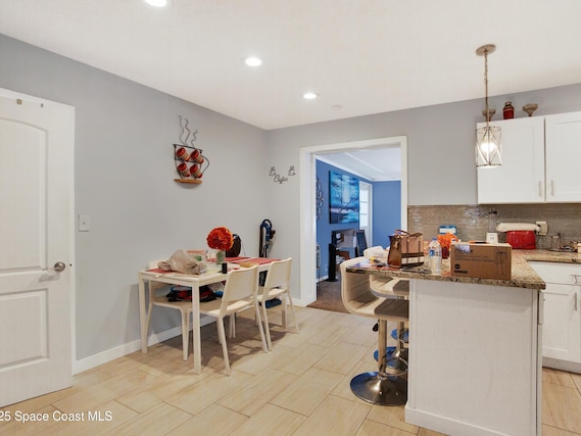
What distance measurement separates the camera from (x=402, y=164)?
3.82 m

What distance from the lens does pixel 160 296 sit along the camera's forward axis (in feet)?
10.8

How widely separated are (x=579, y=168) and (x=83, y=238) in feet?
13.8

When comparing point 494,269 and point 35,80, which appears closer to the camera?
point 494,269

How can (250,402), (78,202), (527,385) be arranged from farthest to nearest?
(78,202)
(250,402)
(527,385)

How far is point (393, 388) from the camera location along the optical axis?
2.32 meters

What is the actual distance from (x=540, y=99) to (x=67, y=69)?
4.21 meters

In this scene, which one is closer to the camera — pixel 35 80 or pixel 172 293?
pixel 35 80

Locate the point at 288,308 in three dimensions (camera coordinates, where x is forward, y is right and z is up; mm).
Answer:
(4362, -23, -1190)

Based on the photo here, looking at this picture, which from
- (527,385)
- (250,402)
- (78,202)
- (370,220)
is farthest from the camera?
(370,220)

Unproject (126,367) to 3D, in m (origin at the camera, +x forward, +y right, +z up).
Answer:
(2.81, -1.36, -1.24)

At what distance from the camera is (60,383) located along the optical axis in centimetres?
245

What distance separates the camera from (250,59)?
2671 mm

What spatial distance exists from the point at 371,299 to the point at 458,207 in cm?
177

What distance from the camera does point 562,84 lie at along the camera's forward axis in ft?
9.98

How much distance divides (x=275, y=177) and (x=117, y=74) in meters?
2.34

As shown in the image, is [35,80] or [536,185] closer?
[35,80]

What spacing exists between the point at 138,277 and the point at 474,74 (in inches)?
139

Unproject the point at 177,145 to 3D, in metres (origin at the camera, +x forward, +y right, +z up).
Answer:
(3.53, -1.18, 0.76)

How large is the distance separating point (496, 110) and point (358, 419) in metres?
3.15

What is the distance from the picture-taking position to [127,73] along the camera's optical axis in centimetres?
295

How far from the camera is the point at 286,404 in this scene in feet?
7.30

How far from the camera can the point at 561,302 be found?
256 cm
